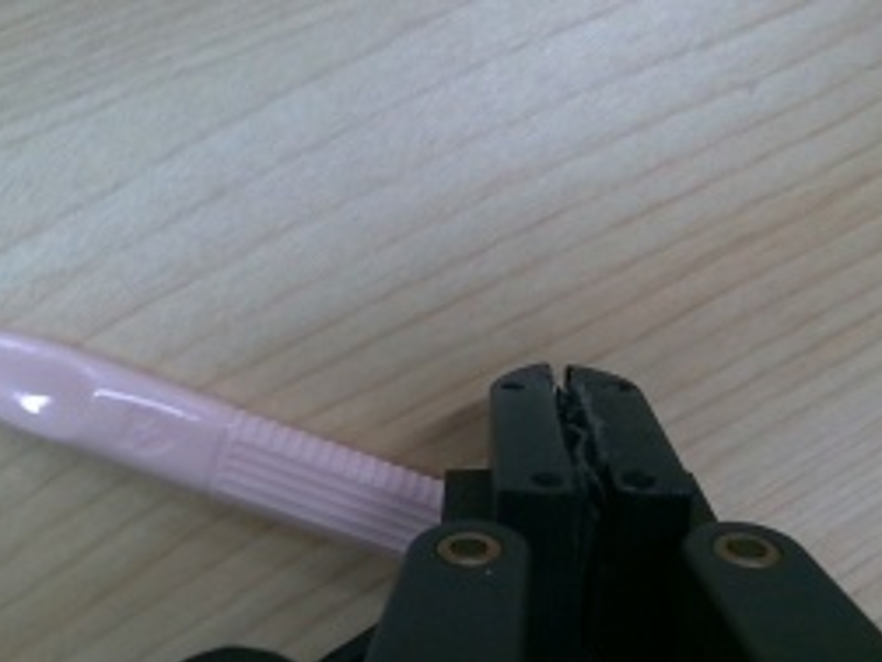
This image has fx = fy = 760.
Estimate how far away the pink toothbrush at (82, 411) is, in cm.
10.4
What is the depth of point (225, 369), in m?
0.105
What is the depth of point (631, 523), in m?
0.077
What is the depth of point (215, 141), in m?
0.102
